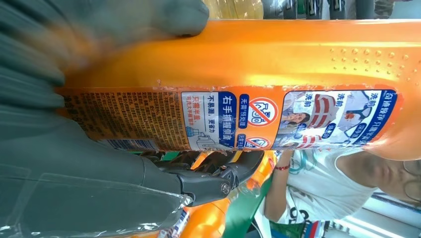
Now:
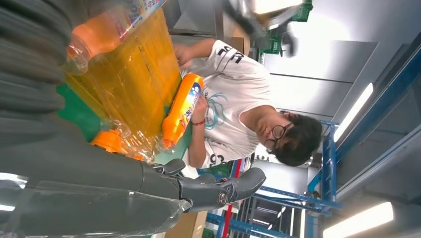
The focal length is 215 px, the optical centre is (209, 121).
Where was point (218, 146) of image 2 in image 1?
[302, 198]
